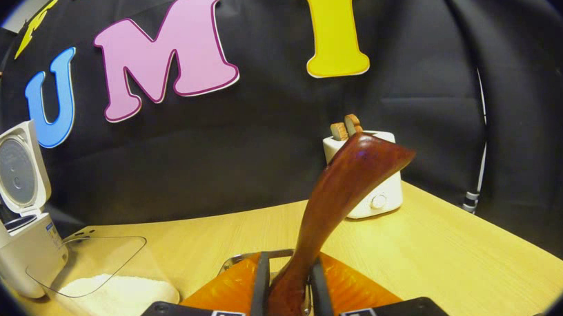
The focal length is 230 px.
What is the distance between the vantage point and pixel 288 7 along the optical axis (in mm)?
384

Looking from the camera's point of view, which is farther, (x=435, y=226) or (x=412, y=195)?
(x=412, y=195)

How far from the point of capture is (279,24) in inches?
15.66

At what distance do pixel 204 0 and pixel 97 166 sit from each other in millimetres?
559

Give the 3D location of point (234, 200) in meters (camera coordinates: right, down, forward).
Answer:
(-0.119, 0.122, 0.536)

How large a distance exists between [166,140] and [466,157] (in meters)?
0.779

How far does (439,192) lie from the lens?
0.507 metres

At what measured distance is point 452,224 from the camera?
266mm

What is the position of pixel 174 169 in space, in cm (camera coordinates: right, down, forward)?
(-25.7, 3.2, 48.6)

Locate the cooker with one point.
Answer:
(22, 250)

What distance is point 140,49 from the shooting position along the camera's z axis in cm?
37.3

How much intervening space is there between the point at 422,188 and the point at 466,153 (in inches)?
6.92

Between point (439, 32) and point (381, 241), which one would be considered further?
point (439, 32)

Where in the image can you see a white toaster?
(372, 198)

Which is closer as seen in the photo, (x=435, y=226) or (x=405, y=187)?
(x=435, y=226)

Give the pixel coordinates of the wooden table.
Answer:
(458,257)

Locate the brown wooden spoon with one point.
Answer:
[341,195]

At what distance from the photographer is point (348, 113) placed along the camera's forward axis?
48.3 cm

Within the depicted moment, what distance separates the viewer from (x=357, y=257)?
0.268 m

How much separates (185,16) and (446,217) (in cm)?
70.3

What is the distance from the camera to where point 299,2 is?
1.250 ft
